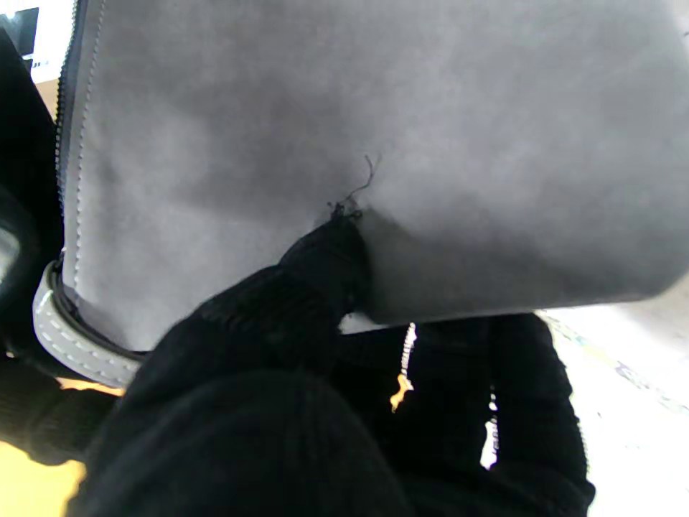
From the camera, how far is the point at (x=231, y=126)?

0.129 metres.

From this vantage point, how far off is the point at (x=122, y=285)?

0.128 metres.

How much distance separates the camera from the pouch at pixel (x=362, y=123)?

0.126 metres.

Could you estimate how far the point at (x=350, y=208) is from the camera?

0.125 metres.

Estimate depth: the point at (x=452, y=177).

0.121 metres.

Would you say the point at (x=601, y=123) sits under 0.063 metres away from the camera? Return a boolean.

False

